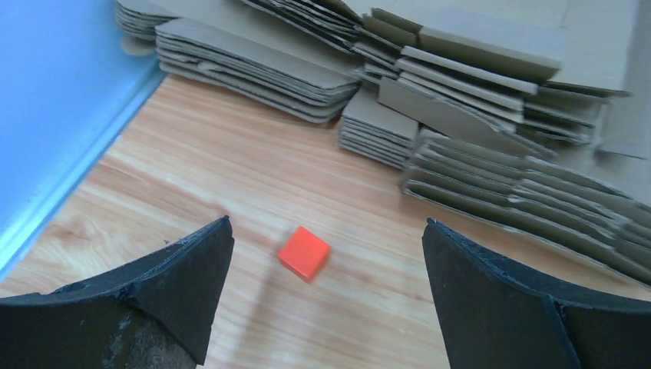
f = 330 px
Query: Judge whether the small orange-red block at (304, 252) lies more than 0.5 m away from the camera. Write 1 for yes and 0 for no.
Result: 0
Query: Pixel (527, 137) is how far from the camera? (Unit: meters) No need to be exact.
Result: Looks like 0.24 m.
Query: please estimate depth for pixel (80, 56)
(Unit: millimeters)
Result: Estimated at 287 mm.
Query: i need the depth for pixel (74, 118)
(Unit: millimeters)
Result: 298 mm, roughly.
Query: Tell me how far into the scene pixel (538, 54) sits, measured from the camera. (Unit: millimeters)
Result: Pixel (538, 54) sits about 198 mm away.
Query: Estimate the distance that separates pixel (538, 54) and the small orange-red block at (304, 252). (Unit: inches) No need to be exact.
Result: I get 7 in.
